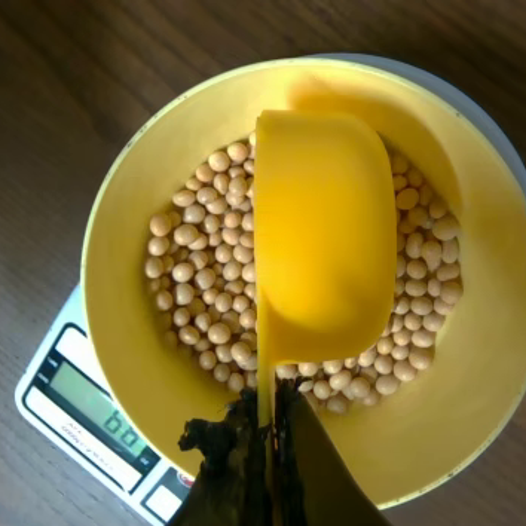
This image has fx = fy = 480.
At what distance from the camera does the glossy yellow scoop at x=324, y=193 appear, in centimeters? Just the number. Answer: 10.1
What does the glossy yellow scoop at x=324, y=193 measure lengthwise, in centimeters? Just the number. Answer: 5.6
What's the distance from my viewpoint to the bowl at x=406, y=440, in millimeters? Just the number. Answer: 141
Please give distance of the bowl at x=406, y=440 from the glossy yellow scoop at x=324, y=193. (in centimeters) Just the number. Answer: 8.3
